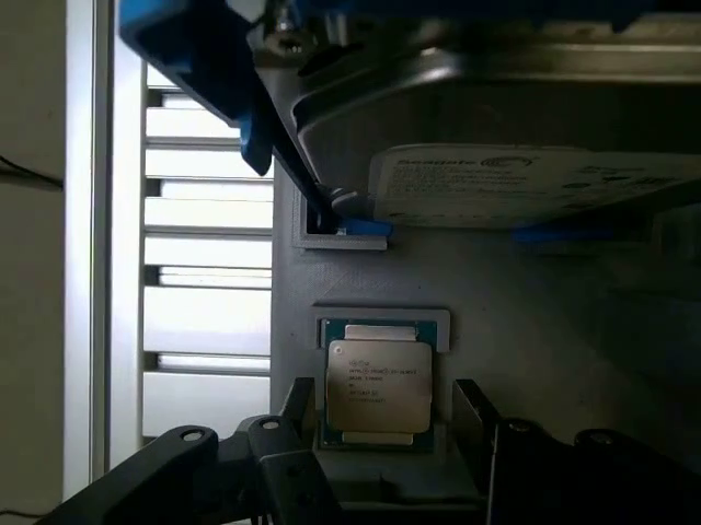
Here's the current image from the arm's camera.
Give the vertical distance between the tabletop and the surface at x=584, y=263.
approximately 0.0 cm

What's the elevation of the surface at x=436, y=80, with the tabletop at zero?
approximately 14.3 cm

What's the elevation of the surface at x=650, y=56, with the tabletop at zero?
approximately 14.5 cm

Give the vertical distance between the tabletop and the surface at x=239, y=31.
approximately 14.7 cm

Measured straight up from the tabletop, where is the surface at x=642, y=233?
approximately 3.8 cm

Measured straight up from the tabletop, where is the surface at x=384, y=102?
approximately 13.9 cm

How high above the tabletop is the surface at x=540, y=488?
approximately 9.4 cm

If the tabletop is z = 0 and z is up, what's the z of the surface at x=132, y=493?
approximately 11.5 cm

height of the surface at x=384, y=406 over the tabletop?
approximately 1.8 cm

